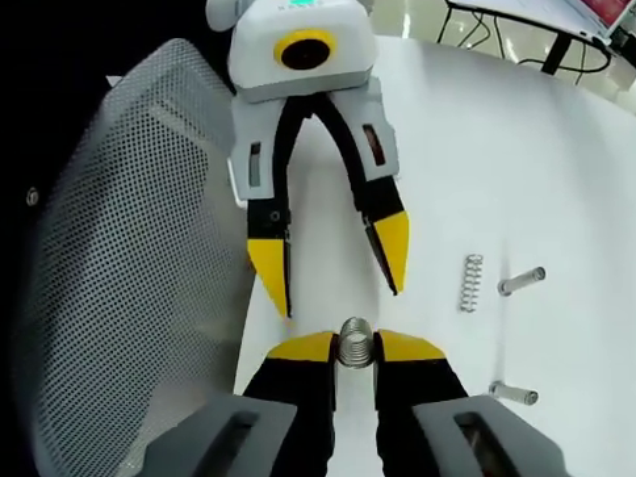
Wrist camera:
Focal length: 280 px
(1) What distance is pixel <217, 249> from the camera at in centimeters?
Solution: 25.8 centimetres
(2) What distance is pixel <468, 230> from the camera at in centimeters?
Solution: 23.5 centimetres
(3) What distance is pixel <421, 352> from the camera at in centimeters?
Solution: 8.5 centimetres
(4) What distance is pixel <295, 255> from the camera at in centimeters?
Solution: 24.8 centimetres
